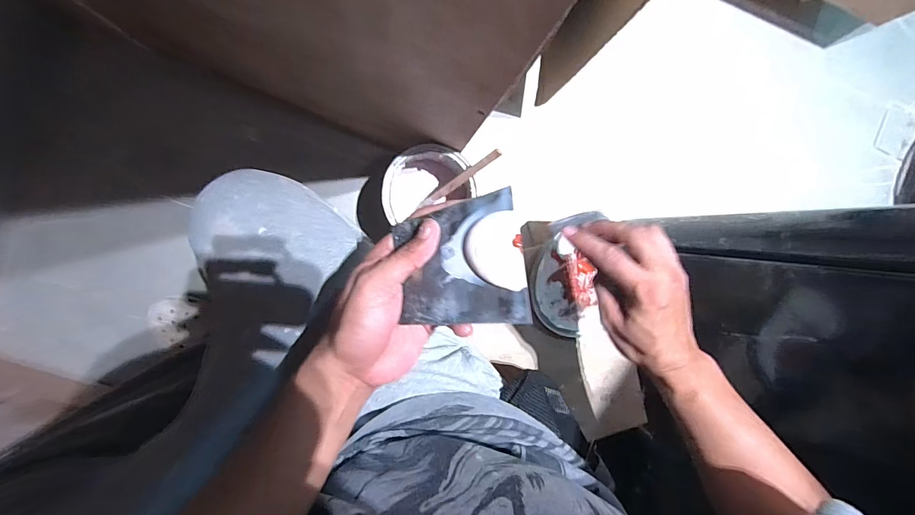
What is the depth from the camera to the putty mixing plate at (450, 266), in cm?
28.8
